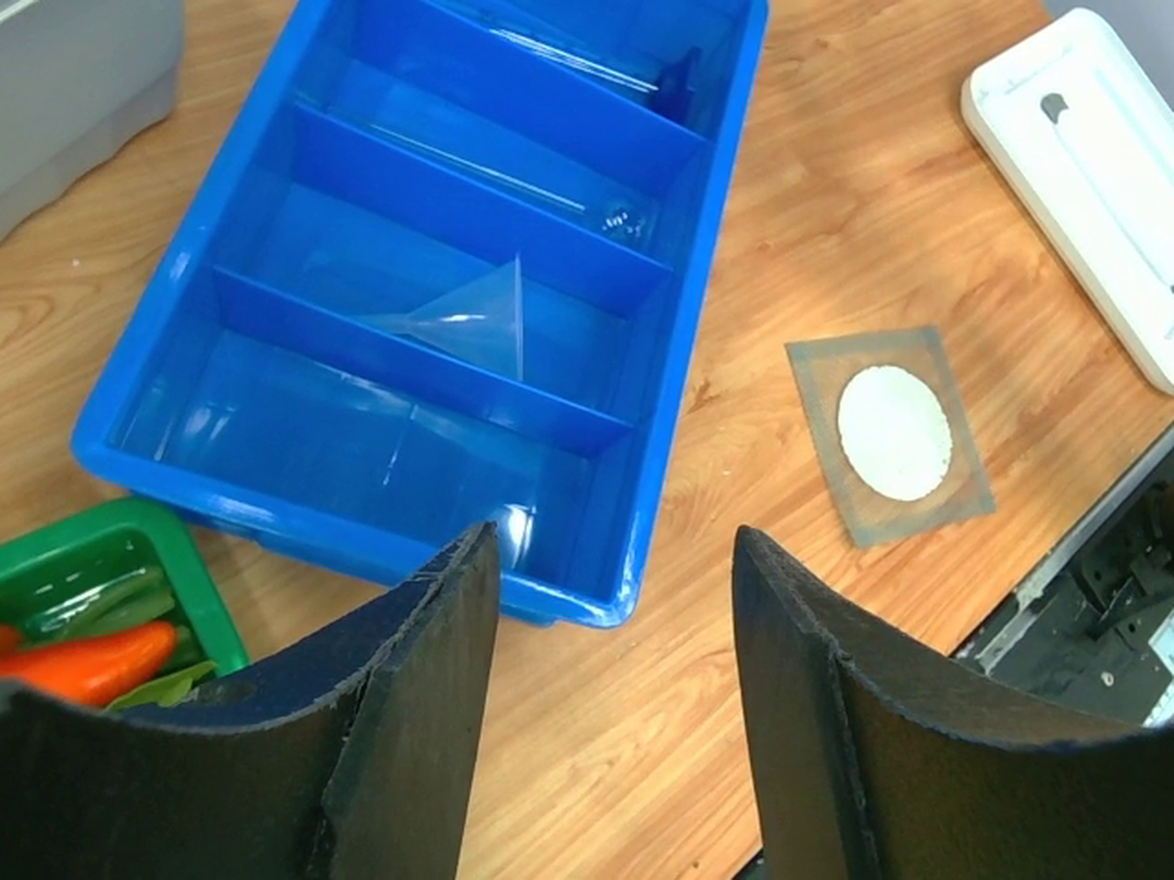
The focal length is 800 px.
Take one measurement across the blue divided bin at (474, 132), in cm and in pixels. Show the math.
Real size ≈ 19.9 cm
Edges: (190, 209), (695, 321)
Size in pixels = √((695 − 190)² + (321 − 209)²) = 517 px
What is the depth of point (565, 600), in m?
0.29
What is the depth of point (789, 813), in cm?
9.9
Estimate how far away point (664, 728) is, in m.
0.38
